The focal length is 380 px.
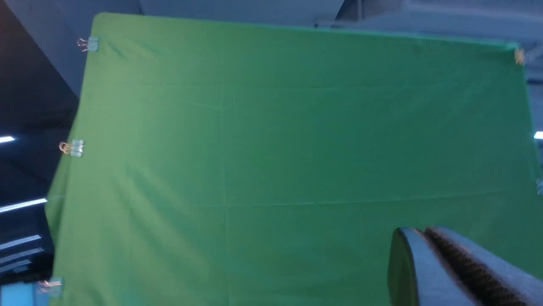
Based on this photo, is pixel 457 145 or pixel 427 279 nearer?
pixel 427 279

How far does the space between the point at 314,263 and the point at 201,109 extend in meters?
0.314

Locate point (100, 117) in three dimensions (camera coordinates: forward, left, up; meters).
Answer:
(0.613, 0.274, 0.065)

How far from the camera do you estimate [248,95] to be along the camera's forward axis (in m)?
0.668

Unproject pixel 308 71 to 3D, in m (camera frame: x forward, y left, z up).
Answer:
(0.701, -0.065, 0.158)

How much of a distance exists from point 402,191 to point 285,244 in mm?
231

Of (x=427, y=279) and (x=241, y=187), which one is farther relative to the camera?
(x=241, y=187)

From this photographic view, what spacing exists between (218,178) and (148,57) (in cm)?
24.2

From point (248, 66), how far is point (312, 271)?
0.367m

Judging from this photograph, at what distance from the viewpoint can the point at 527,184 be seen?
2.349ft

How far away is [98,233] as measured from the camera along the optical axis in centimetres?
56.3

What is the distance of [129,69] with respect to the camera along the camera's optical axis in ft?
2.114

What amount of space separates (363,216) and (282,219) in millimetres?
140

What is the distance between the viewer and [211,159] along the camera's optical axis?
24.76 inches

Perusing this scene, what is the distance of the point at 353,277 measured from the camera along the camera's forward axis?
2.051 feet

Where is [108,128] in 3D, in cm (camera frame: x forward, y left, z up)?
(60.9, 26.1, 4.7)

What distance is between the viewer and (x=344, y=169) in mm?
667

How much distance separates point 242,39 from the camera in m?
0.692

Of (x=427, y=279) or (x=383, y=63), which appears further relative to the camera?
(x=383, y=63)

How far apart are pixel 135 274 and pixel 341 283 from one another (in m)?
0.319

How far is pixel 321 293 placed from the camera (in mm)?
611
